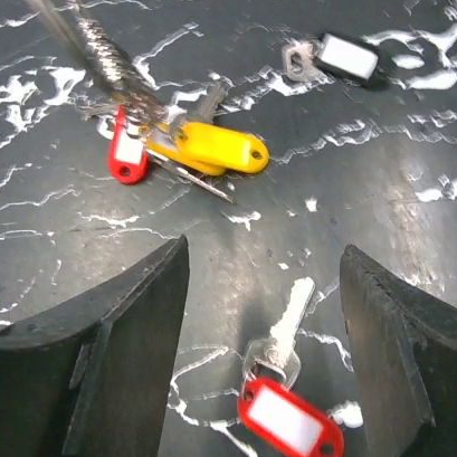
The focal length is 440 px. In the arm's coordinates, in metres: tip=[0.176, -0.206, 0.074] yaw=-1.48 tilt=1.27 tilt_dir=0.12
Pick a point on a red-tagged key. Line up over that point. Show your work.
Red-tagged key: pixel (270, 411)
Spot straight below the gripper: (274, 290)
Gap right in the picture ≈ -0.002 m
Gap up in the picture ≈ -0.052 m
Picture right, in the arm's axes = (cos(yaw), sin(yaw)) = (cos(-1.48), sin(-1.48)) = (0.091, -0.996)
Picture up, in the arm's axes = (-sin(yaw), cos(yaw)) = (0.996, 0.091)
Move = gap right × picture right + gap up × picture up = -0.002 × (0.091, -0.996) + (-0.052) × (0.996, 0.091) = (-0.052, -0.003) m
Target = tip + move = (0.176, -0.206) + (-0.052, -0.003) = (0.124, -0.209) m
Distance to move = √((-0.052)² + (-0.003)²) = 0.052 m
Already lined up (within 0.02 m)? 0.052 ≥ 0.02, so no
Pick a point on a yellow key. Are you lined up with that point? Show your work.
Yellow key: pixel (207, 143)
Spot straight below the gripper: (274, 290)
Gap right in the picture ≈ -0.032 m
Gap up in the picture ≈ 0.069 m
Picture right, in the arm's axes = (cos(yaw), sin(yaw)) = (cos(-1.48), sin(-1.48)) = (0.091, -0.996)
Picture up, in the arm's axes = (-sin(yaw), cos(yaw)) = (0.996, 0.091)
Move = gap right × picture right + gap up × picture up = -0.032 × (0.091, -0.996) + 0.069 × (0.996, 0.091) = (0.066, 0.038) m
Target = tip + move = (0.176, -0.206) + (0.066, 0.038) = (0.242, -0.168) m
Distance to move = √(0.066² + 0.038²) = 0.076 m
Lined up (within 0.02 m)? 0.076 ≥ 0.02, so no
